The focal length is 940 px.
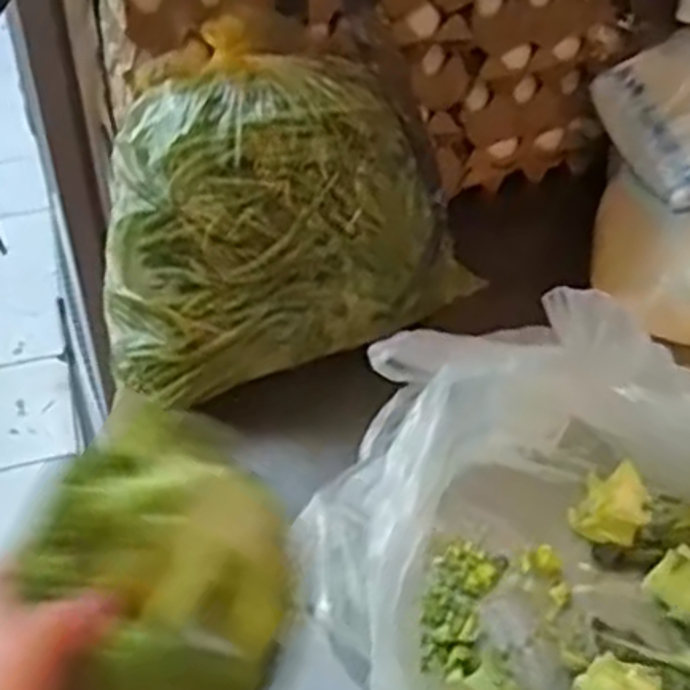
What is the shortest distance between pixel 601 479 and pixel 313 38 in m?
0.395

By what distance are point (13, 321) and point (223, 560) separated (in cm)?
185.6

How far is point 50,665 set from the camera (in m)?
0.322

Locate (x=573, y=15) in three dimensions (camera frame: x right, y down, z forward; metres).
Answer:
(0.199, -0.289, 0.819)

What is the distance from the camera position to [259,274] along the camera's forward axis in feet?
2.097

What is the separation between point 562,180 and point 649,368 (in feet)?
1.465

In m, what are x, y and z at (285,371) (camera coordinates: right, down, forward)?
(-0.043, 0.019, 0.680)

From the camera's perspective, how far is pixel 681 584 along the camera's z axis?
53.9 cm

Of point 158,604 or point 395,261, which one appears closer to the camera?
point 158,604

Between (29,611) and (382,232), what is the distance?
398 mm

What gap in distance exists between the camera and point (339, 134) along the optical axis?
644mm

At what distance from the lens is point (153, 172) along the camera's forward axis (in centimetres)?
63.3

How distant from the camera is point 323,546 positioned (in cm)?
51.4

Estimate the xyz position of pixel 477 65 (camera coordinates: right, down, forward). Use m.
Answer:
(0.116, -0.244, 0.818)

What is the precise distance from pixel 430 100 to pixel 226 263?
298 mm

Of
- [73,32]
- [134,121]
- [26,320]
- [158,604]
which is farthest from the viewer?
[26,320]

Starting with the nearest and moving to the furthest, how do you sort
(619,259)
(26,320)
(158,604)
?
(158,604) → (619,259) → (26,320)

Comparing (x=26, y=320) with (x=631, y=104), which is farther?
(x=26, y=320)

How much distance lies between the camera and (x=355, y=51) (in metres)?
0.741

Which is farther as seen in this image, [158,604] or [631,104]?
[631,104]

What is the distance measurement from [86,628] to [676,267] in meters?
0.546

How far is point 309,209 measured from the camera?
0.634 metres

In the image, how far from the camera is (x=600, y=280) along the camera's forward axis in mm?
768
